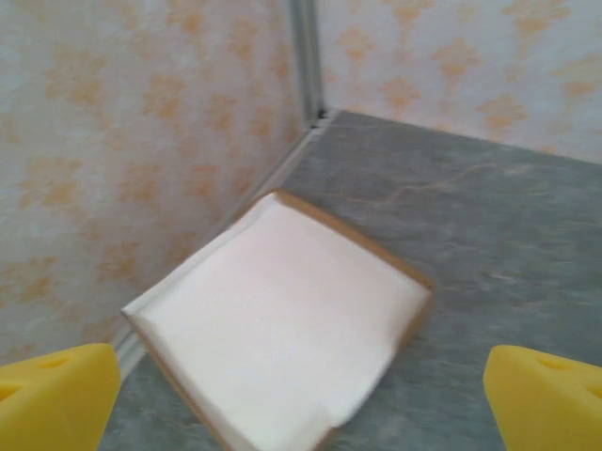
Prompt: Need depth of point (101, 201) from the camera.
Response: 0.375 meters

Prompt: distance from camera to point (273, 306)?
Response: 0.346 meters

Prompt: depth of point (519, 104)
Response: 0.471 meters

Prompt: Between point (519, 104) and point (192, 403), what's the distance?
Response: 0.508 meters

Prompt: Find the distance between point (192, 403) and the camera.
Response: 0.297 meters

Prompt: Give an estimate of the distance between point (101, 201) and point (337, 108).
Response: 0.415 meters

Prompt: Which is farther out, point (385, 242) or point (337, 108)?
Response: Point (337, 108)

